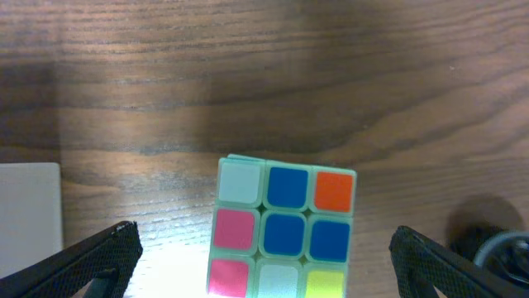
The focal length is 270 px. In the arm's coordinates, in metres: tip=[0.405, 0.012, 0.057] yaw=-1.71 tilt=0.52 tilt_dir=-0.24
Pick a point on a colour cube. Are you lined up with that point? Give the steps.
Colour cube: at (279, 252)
Going straight down, the gripper lands at: (260, 240)
Offset right in the image ≈ 0.008 m
Offset up in the image ≈ -0.005 m
Image right, in the arm's axes = (cos(yaw), sin(yaw)) = (cos(-1.71), sin(-1.71)) = (-0.139, -0.990)
Image up, in the arm's axes = (-sin(yaw), cos(yaw)) = (0.990, -0.139)
Move = offset right * image right + offset up * image up = 0.008 * (-0.139, -0.990) + (-0.005) * (0.990, -0.139) = (-0.006, -0.007) m
Target = tip + move = (0.405, 0.012) + (-0.006, -0.007) = (0.399, 0.005) m
Length of the move = sqrt((-0.006)^2 + (-0.007)^2) = 0.009 m
Lined up (within 0.02 m)? 0.009 < 0.02, so yes
